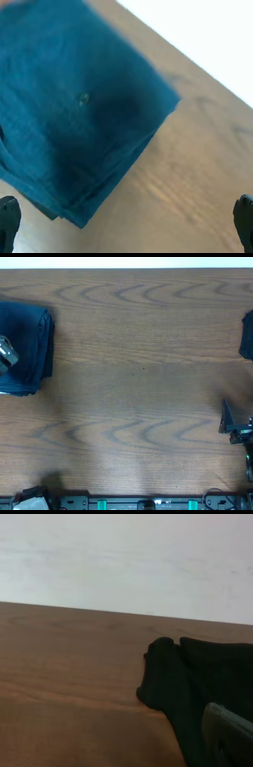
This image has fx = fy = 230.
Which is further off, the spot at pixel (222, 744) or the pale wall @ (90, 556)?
The pale wall @ (90, 556)
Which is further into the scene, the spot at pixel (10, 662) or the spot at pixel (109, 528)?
The spot at pixel (109, 528)
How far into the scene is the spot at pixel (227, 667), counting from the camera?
0.437 m
